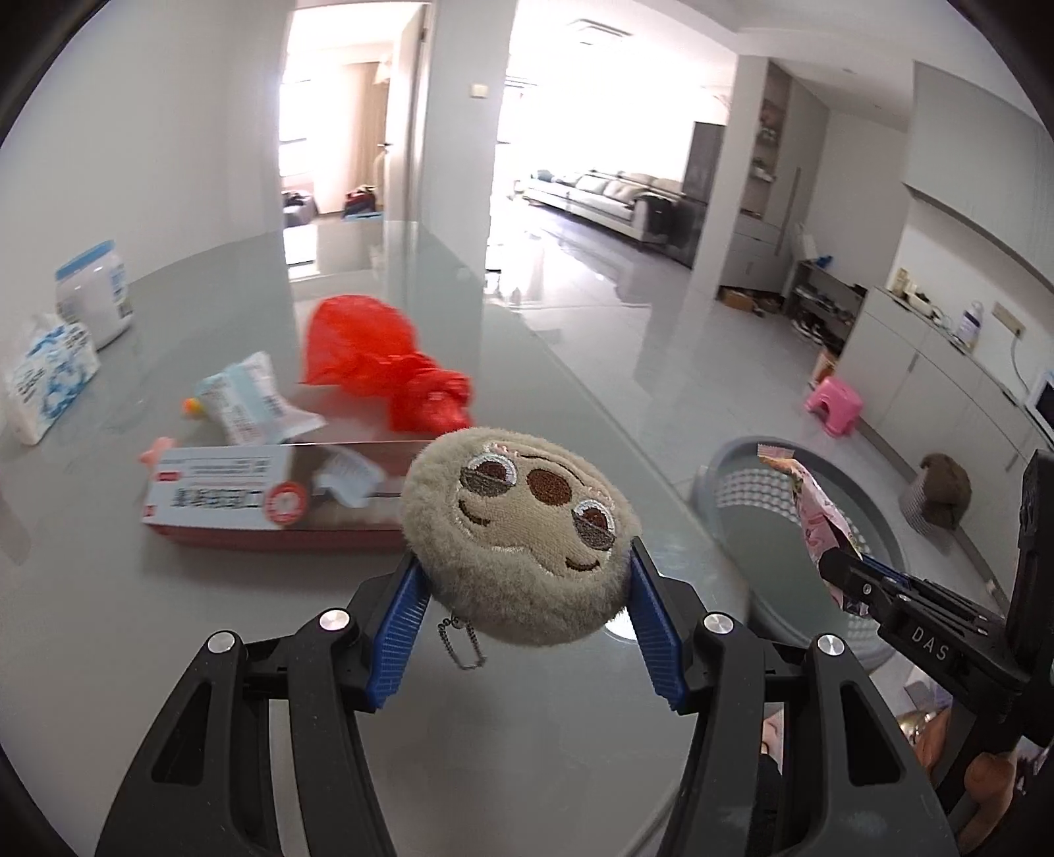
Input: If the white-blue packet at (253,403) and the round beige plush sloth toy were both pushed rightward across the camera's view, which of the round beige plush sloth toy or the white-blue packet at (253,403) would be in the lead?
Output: The round beige plush sloth toy
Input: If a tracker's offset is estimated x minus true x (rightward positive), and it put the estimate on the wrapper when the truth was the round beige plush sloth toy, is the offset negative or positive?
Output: Positive
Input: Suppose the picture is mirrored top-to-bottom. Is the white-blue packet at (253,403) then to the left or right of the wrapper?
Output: Left
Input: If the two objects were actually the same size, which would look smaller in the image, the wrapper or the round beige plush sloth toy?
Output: The wrapper
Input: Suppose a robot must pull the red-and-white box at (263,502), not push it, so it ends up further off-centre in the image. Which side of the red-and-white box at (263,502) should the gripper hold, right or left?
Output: Left
